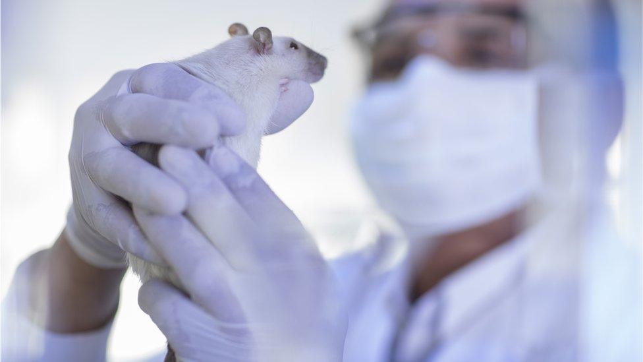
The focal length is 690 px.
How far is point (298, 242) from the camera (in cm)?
40.4
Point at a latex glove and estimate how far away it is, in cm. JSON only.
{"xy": [126, 172], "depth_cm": 40.0}
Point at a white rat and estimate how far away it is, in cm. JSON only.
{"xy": [248, 88], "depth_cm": 42.7}
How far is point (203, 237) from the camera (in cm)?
39.6
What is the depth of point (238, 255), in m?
0.393
